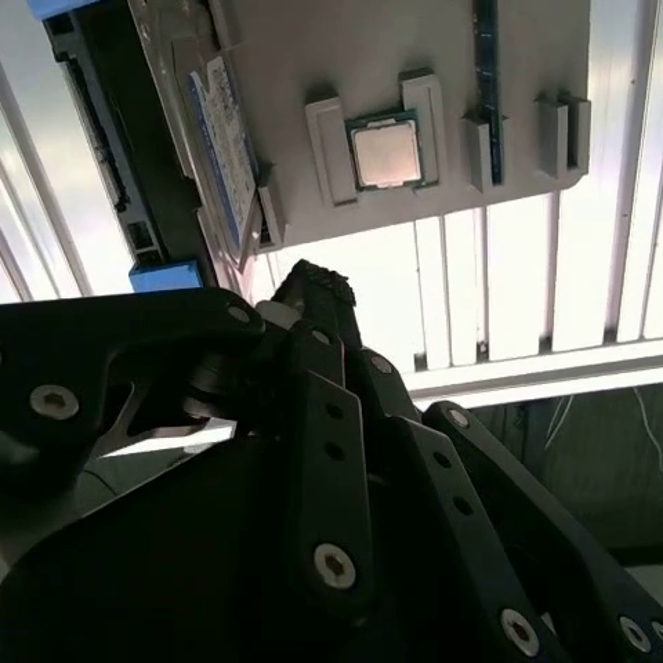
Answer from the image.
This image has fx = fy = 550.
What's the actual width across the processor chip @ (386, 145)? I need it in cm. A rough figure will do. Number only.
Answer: 3
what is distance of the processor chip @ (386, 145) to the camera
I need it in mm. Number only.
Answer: 275
